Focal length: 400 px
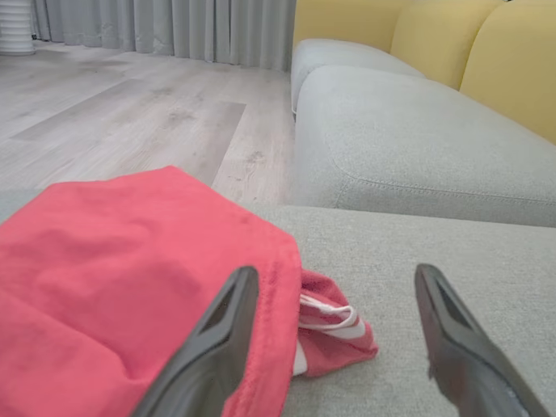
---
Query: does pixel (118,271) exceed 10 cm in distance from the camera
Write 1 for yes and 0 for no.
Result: 1
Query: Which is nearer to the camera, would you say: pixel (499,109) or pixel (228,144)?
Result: pixel (499,109)
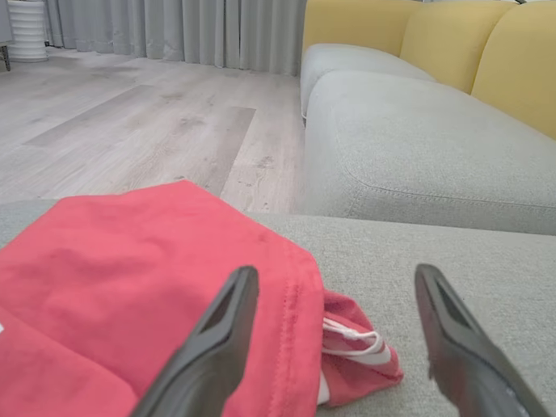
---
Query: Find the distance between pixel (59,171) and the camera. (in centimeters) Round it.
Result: 132
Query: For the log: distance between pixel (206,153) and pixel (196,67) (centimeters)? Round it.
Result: 197
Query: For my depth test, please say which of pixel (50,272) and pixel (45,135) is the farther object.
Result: pixel (45,135)
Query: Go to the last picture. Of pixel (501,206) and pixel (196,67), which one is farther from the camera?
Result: pixel (196,67)
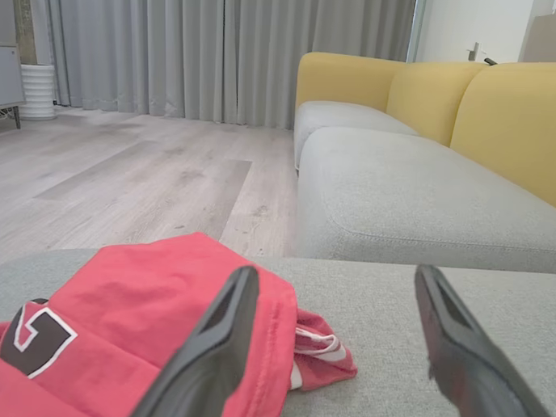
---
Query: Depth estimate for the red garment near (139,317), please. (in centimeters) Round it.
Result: 25
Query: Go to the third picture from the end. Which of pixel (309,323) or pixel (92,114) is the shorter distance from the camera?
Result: pixel (309,323)
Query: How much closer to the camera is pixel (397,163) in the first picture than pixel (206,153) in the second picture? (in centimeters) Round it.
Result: 100
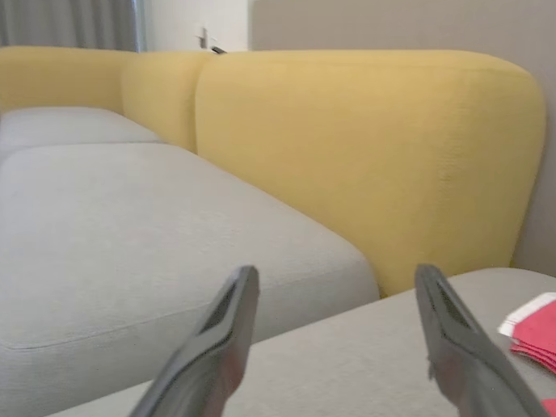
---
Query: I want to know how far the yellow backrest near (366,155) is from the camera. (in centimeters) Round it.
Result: 75
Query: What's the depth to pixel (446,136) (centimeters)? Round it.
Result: 61
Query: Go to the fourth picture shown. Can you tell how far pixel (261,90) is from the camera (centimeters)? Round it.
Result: 108
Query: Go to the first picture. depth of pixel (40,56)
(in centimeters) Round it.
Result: 284
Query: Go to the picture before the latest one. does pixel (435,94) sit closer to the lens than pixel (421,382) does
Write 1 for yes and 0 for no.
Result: 0
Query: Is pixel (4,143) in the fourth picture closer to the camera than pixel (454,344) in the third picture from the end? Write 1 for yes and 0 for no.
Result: 0
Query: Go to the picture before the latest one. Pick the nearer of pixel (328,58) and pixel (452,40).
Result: pixel (452,40)
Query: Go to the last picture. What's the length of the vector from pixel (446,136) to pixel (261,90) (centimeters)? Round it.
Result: 59
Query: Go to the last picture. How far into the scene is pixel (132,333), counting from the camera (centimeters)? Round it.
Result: 48
